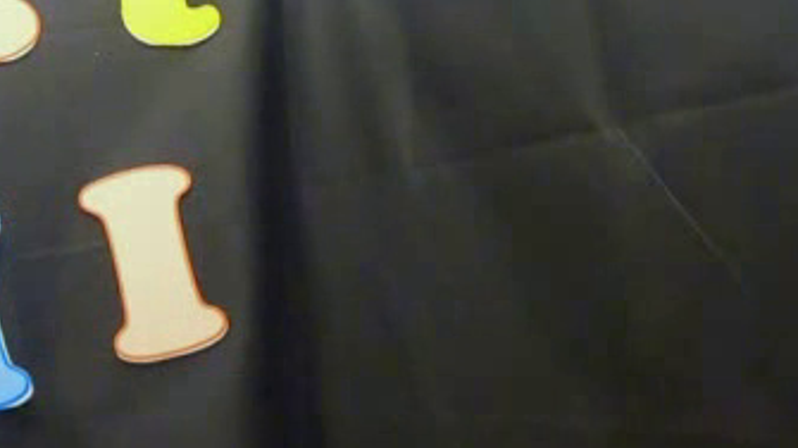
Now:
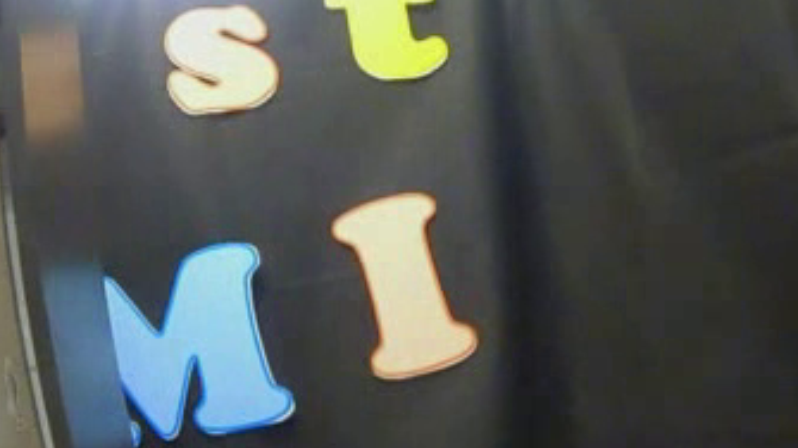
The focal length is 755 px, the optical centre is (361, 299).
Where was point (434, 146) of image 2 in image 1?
[195, 118]
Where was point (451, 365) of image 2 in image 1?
[199, 350]
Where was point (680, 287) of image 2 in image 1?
[443, 278]
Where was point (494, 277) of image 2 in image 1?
[248, 259]
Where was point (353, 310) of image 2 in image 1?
[97, 287]
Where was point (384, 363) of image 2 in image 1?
[129, 345]
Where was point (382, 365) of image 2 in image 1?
[126, 348]
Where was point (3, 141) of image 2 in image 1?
out of view
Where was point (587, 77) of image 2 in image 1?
[362, 61]
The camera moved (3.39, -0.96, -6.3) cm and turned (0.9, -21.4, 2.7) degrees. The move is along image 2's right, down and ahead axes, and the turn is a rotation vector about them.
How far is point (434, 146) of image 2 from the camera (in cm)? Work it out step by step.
Match in image 1: (195, 118)
Lens distortion: too large to triangulate
Depth by eye ≈ 116.1 cm
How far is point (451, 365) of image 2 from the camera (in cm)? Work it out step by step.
Match in image 1: (199, 350)
Lens distortion: too large to triangulate
Depth by eye ≈ 109.1 cm
